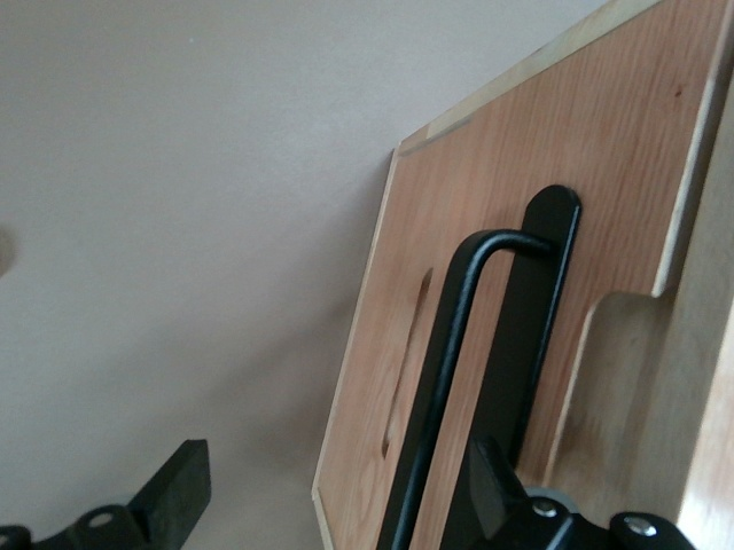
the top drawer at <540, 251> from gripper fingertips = 9.7 centimetres
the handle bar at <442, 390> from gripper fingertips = 4.1 centimetres
